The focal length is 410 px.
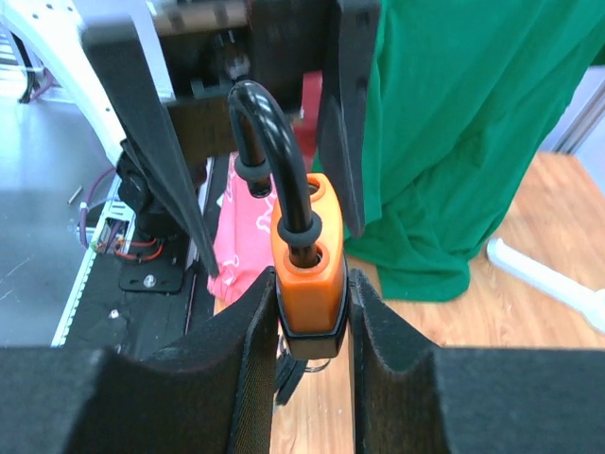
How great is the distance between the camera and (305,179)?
90 mm

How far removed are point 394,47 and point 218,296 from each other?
1.092 ft

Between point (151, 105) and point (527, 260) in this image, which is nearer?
point (151, 105)

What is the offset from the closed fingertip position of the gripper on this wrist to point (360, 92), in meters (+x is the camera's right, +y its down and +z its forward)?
(0.024, -0.087, 0.055)

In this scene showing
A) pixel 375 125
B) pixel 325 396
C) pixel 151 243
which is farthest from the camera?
pixel 151 243

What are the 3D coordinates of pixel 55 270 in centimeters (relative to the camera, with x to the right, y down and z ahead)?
(-28.5, 5.1, 49.2)

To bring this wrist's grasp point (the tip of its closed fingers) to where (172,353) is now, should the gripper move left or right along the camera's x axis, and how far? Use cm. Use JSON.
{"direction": "left", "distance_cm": 2.9}

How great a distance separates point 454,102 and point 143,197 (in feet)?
1.152

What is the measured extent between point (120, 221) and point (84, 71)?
19.9cm

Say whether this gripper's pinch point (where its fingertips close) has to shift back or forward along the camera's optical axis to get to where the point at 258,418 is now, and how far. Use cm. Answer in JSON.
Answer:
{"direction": "back", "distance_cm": 5.5}

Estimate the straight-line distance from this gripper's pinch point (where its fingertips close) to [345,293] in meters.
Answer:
0.030

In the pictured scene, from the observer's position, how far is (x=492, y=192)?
0.561 metres

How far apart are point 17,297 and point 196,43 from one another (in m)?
0.424

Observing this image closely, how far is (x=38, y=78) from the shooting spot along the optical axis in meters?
0.703

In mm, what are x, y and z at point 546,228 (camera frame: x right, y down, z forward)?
(414, 2, 656)

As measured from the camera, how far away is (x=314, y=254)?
4.05 inches

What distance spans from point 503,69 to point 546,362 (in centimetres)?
46.2

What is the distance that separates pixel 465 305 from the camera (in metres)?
0.535

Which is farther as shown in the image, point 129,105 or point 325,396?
point 325,396

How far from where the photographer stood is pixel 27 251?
0.505m

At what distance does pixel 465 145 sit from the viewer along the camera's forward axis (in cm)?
54.6

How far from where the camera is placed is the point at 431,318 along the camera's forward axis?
51.6 centimetres

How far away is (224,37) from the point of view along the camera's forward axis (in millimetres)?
177

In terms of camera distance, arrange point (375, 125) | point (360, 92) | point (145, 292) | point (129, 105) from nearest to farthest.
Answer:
point (129, 105) < point (360, 92) < point (375, 125) < point (145, 292)

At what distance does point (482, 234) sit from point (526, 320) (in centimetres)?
13.0

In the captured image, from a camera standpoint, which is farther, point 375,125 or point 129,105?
point 375,125

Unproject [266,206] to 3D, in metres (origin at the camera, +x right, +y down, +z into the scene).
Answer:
(-0.033, -0.019, 0.391)
